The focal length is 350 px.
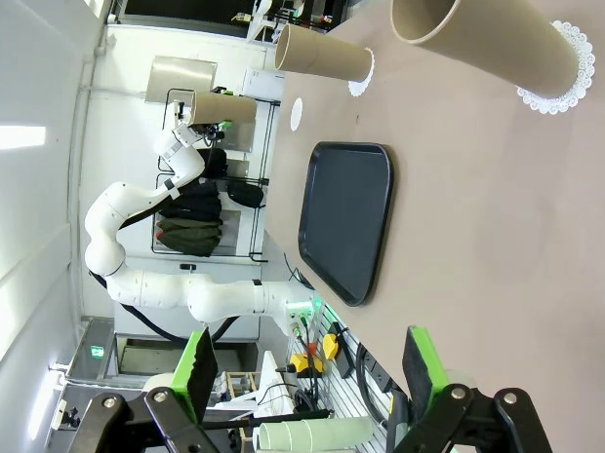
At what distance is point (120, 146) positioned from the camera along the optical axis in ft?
12.61

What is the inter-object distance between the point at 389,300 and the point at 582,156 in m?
0.33

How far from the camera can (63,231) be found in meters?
3.37

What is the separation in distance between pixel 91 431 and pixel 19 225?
125.17 inches

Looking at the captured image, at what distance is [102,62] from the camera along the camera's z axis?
349.5 cm

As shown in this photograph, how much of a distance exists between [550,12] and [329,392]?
1001 millimetres

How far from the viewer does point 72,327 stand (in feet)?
12.60

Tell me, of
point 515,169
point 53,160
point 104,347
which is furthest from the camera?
point 104,347

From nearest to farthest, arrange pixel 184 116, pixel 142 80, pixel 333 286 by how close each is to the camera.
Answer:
1. pixel 333 286
2. pixel 184 116
3. pixel 142 80

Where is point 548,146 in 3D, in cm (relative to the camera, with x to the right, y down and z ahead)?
(22.0, -7.4, 25.6)

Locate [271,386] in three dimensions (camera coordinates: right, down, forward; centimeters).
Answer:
(-10.9, 56.9, 116.7)

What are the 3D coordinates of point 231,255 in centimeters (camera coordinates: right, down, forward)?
(-93.2, 38.3, 458.1)

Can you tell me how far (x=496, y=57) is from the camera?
20.0cm

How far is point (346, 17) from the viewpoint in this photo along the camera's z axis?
2712 millimetres

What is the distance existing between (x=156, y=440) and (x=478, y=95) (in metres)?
0.41

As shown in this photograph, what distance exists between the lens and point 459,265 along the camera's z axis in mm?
362

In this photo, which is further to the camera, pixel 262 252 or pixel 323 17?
pixel 262 252

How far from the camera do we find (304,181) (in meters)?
0.86

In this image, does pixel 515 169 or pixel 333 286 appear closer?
pixel 515 169

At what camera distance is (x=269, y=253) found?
4.40 metres

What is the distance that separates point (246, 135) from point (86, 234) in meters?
2.45

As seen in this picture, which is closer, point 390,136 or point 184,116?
point 390,136

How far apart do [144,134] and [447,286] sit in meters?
4.26
